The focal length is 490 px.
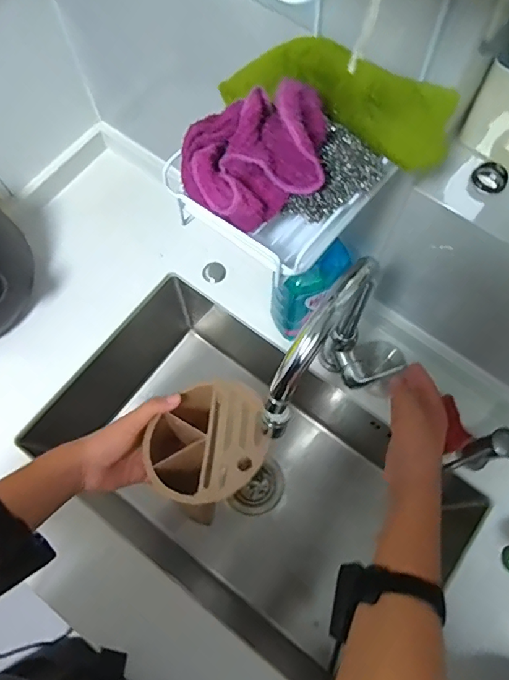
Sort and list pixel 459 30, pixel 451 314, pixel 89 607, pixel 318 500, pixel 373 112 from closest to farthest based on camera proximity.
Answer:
pixel 459 30
pixel 373 112
pixel 89 607
pixel 451 314
pixel 318 500

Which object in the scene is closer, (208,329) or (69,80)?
(69,80)

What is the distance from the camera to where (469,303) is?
0.922 metres

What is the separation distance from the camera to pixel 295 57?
0.427m

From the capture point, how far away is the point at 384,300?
73.2cm

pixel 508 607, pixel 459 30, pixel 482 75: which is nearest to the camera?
pixel 459 30

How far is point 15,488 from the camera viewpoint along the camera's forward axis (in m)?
0.493

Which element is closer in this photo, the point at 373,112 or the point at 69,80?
the point at 373,112

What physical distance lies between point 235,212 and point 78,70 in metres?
0.566

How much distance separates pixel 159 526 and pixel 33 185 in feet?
2.747

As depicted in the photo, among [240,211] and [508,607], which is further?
[508,607]

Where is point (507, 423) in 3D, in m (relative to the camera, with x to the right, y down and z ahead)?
(0.371, 0.122, 0.711)

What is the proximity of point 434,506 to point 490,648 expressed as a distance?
0.288m

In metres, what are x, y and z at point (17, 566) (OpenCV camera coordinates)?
(-0.235, 0.225, 0.494)

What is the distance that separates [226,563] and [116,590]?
54.1cm

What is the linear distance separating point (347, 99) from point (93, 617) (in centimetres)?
73.8

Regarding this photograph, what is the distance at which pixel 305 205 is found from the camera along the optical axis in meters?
0.402

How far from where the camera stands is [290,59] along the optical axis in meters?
0.428

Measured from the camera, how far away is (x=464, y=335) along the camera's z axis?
36.17 inches

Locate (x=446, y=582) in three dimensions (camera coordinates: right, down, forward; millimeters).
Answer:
(257, 323, 647)

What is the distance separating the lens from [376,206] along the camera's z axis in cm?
59.8

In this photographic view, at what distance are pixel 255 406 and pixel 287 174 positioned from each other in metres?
0.239

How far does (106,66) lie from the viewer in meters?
0.784
